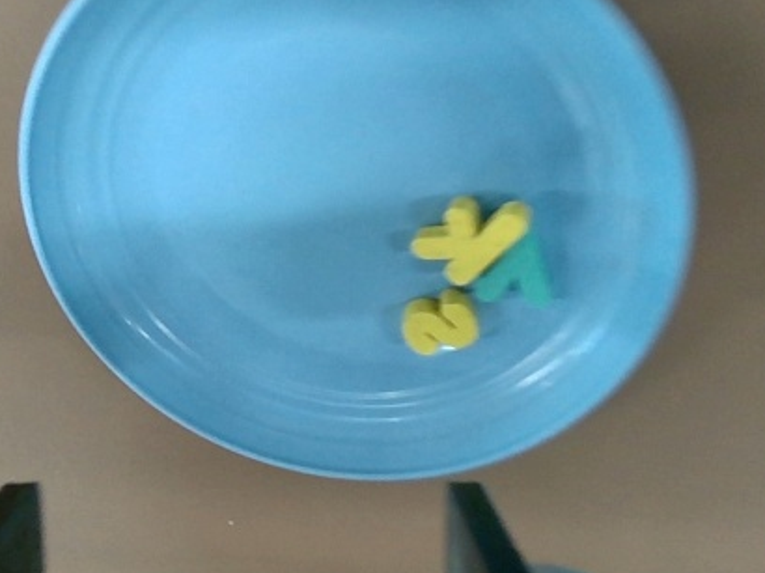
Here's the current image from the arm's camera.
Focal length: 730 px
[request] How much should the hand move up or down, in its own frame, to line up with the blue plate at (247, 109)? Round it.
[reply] up by 9cm
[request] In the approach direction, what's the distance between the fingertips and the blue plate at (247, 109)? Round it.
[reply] 7cm
